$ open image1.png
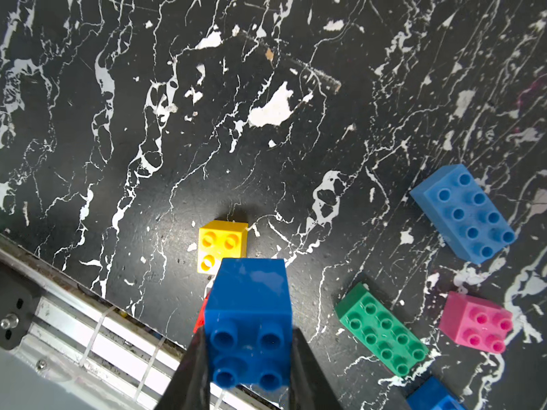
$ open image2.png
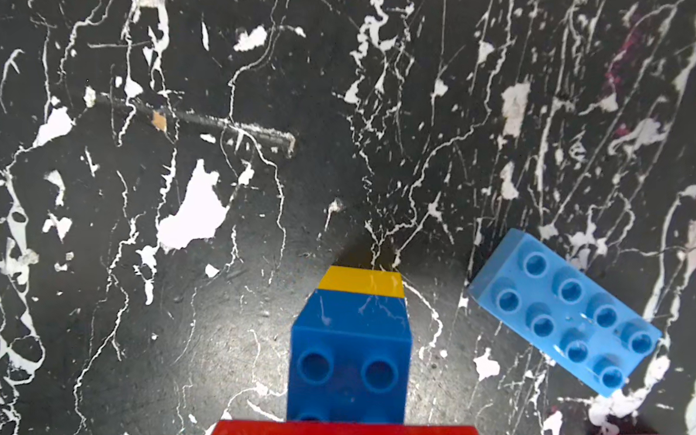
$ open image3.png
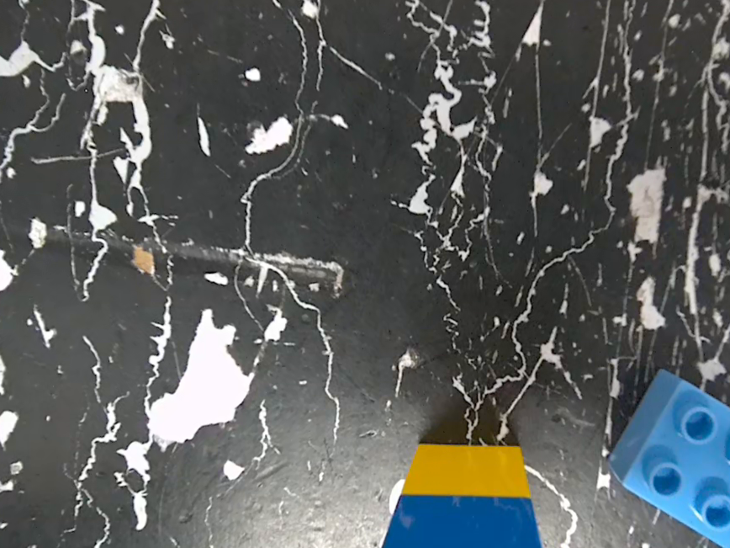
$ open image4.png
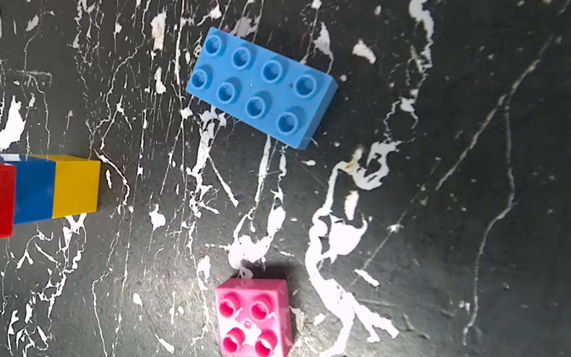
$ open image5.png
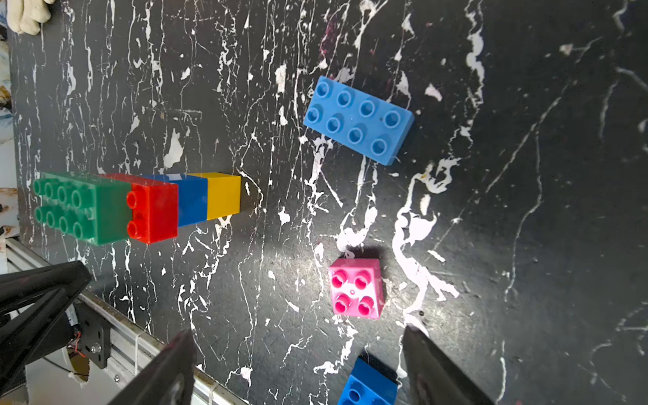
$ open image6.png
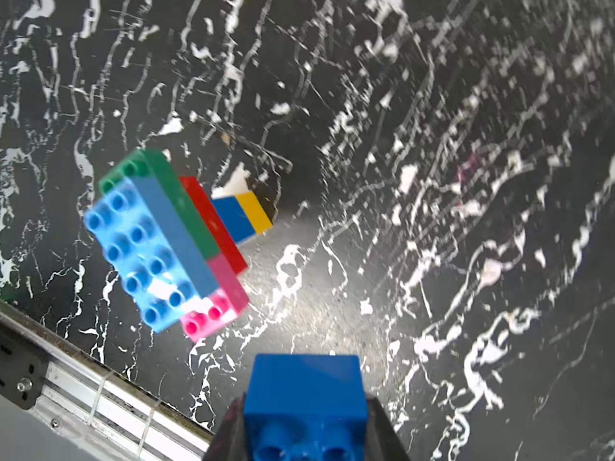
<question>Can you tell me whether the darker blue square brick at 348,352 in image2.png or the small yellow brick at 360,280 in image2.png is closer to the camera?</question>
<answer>the darker blue square brick</answer>
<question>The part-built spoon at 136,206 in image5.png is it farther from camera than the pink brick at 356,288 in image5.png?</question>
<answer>no</answer>
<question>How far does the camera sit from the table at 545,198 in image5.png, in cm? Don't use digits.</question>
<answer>fifteen centimetres</answer>
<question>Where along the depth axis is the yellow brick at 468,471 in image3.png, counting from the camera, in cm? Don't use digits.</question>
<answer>fifteen centimetres</answer>
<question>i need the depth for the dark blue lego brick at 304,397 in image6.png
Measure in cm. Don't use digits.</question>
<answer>nine centimetres</answer>
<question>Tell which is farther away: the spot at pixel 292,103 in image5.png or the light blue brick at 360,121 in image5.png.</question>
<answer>the spot at pixel 292,103 in image5.png</answer>
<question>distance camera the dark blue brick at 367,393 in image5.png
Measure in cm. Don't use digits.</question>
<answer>eighteen centimetres</answer>
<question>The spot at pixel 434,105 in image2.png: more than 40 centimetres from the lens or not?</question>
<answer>no</answer>
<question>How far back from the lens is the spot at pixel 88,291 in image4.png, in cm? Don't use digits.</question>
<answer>twenty-three centimetres</answer>
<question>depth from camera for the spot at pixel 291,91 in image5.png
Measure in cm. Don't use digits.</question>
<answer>twenty centimetres</answer>
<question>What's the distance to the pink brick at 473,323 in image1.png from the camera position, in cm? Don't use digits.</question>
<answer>eighteen centimetres</answer>
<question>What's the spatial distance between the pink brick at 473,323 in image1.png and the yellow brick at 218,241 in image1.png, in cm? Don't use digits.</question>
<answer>twenty centimetres</answer>
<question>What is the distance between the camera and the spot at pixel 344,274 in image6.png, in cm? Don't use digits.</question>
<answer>twenty-seven centimetres</answer>
